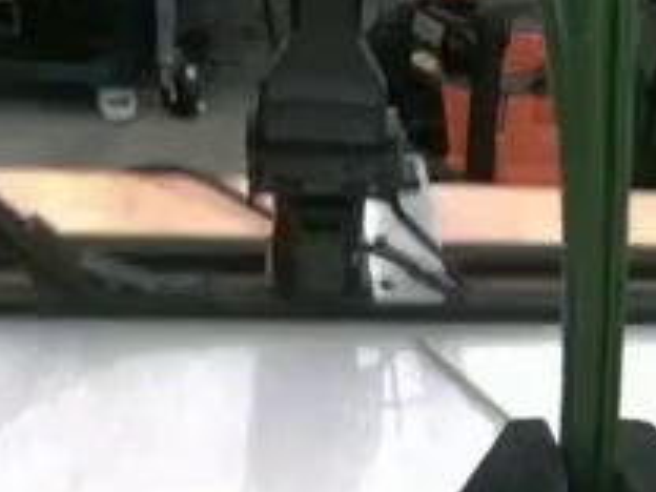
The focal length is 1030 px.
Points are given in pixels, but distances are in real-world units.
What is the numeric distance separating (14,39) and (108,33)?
238 mm

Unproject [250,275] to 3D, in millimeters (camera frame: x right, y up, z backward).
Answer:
(-47, -20, -683)

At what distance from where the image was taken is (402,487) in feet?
1.724

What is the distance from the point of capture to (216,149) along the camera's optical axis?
2720 millimetres

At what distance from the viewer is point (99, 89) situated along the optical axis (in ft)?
9.496

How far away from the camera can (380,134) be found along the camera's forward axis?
1.910 ft

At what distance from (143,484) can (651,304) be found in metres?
0.342

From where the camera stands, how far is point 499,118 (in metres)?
2.095

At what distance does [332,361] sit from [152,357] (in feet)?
0.338

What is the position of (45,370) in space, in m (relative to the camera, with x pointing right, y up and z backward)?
(-0.154, -0.071, -0.601)

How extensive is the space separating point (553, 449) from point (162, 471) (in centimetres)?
46.1

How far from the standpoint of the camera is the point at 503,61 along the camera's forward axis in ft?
6.751

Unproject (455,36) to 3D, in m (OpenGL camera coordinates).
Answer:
(0.274, 0.439, -2.138)

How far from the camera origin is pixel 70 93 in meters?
2.971

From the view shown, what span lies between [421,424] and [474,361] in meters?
0.068

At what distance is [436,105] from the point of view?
222.5 cm

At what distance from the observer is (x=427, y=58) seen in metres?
2.218
